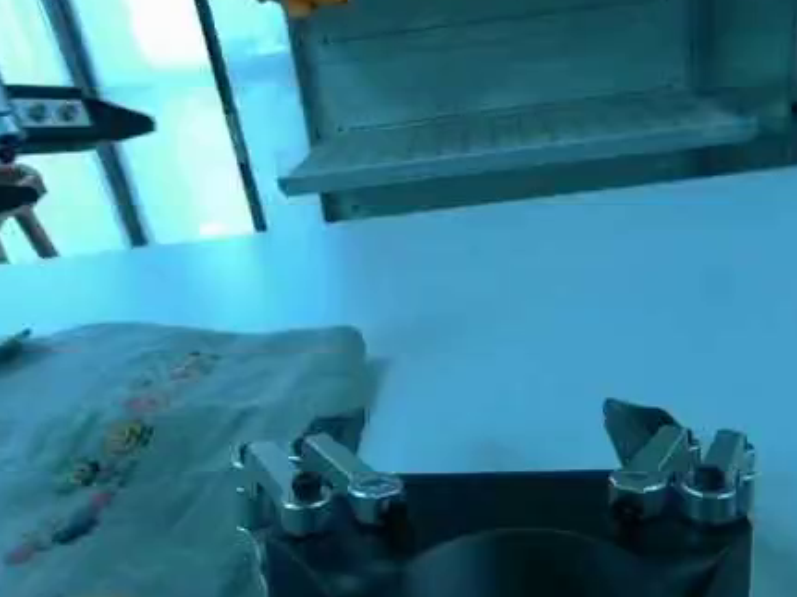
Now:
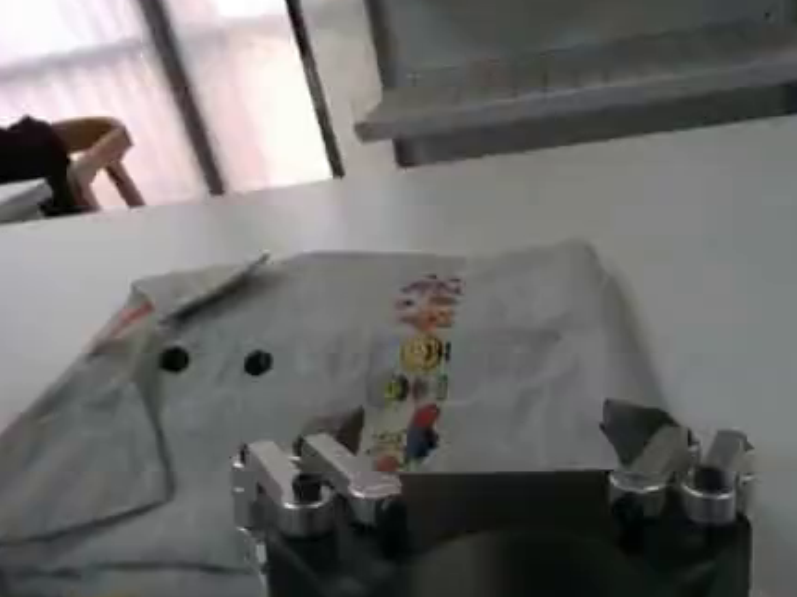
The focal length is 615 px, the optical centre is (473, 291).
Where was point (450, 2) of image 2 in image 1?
[372, 74]
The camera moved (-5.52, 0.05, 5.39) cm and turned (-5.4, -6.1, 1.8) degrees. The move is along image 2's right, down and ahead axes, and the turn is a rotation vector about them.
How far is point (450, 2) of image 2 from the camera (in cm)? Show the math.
Same point in image 1: (372, 74)
Lens distortion: small
With the camera's turn undone = (372, 74) rotated by (5.4, 6.1, -1.8) degrees = (428, 12)
Disparity in x = 428 - 450 = -22 px
Pixels from centre = 428 - 473 = -45 px
Depth = (focal length × move right - pixels from centre × move ahead) / disparity = (615 × (-5.52) - (-45) × 5.39) / (-22) = (-3394.8 - (-242.55)) / (-22) = -3152.25 / (-22) = 143.3 cm
